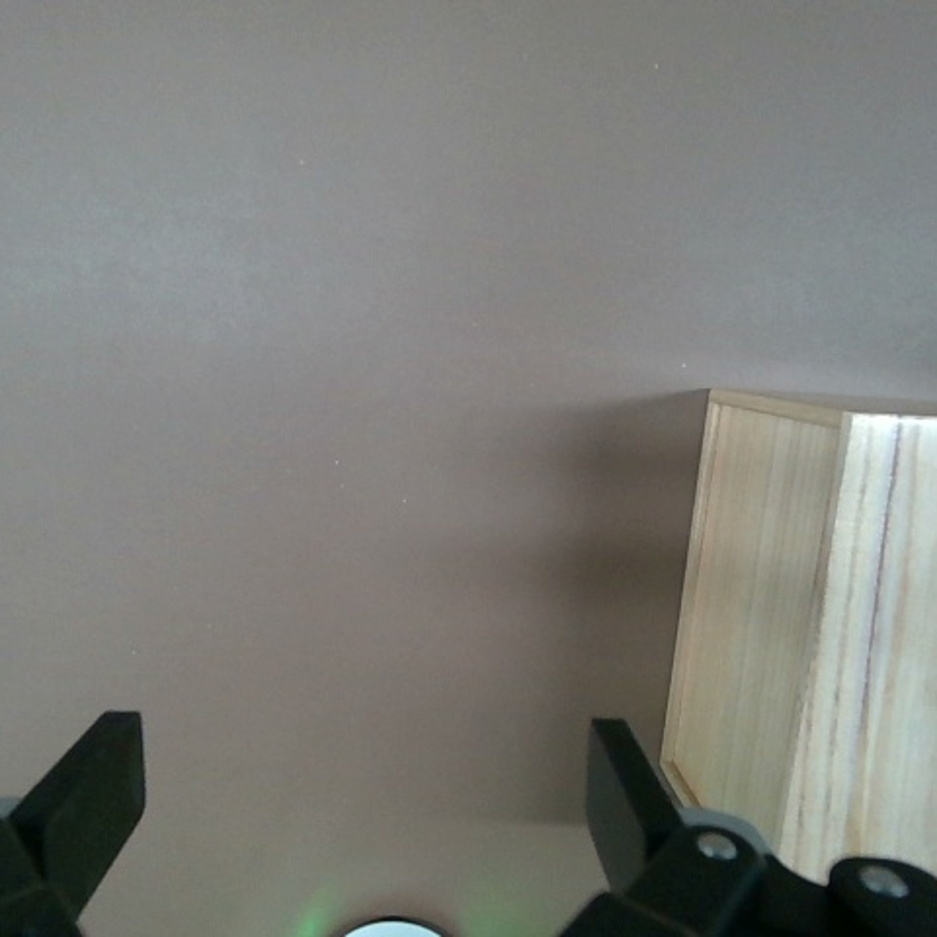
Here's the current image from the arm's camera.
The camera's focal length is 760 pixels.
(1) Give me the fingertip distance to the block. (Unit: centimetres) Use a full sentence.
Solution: The straight-line distance between the gripper tips and the block is 40.2 cm.
